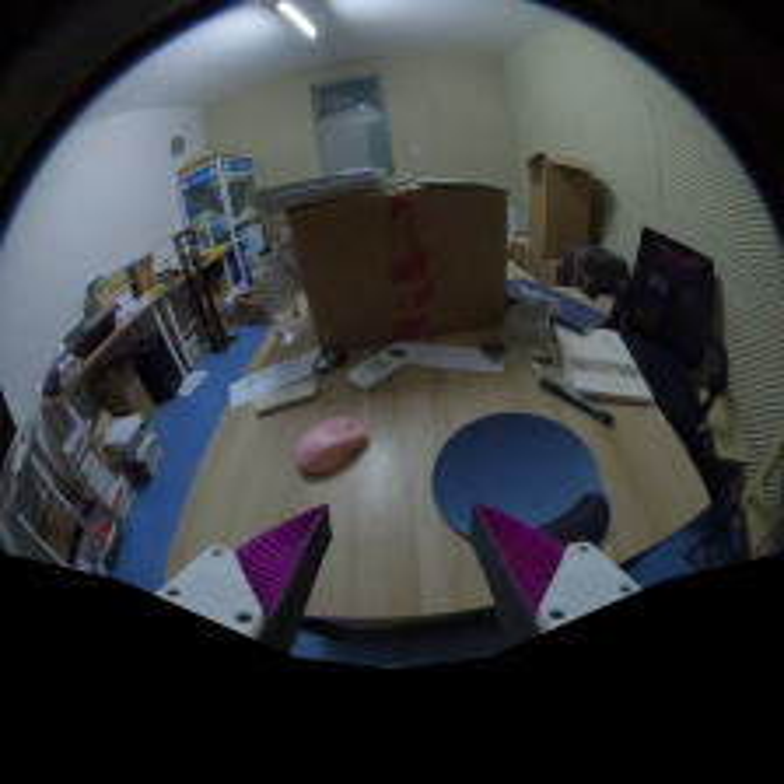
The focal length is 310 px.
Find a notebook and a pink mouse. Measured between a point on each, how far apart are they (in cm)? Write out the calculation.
Notebook: at (603, 362), depth: about 49.2 cm
Pink mouse: at (334, 446), depth: about 39.8 cm
Difference in the image plane: about 50.6 cm
Depth difference = 49.2 - 39.8 = 9.4 cm
Distance = sqrt(difference in the image plane^2 + depth difference^2) = sqrt(50.6^2 + 9.4^2) = 51.5 cm
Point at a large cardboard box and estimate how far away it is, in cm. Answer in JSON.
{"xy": [397, 260], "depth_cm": 53.0}
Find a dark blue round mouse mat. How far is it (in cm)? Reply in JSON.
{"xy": [523, 467], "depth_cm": 36.2}
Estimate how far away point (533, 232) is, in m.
1.995
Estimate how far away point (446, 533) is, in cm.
31.2
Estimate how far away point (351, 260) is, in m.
0.519
